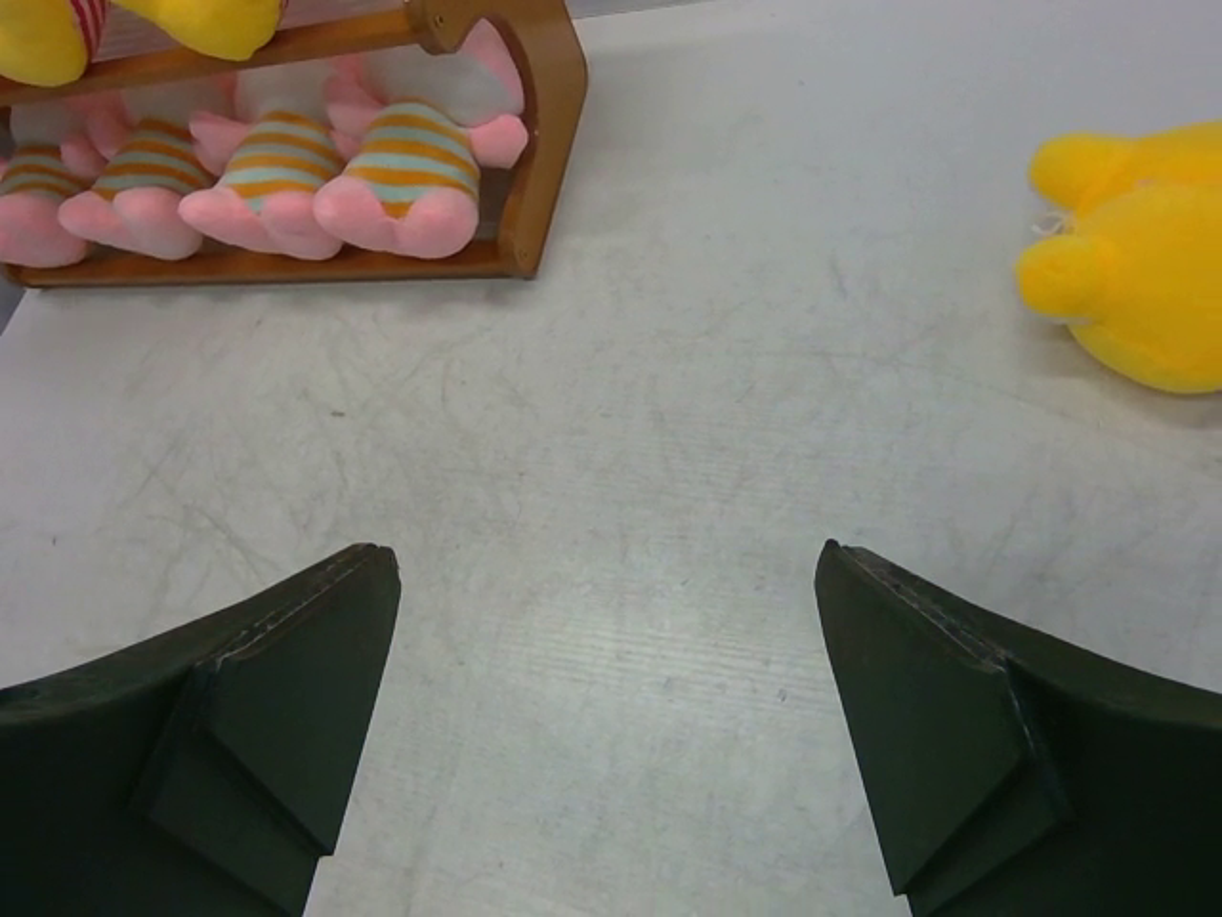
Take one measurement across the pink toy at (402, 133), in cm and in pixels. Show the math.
Actual size ≈ 12.2 cm
Edge pixels: (336, 126), (524, 148)
Apparent size = √((524 − 336)² + (148 − 126)²) = 189 px
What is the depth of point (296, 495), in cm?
47.6
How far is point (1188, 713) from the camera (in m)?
0.07
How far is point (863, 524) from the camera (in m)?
0.36
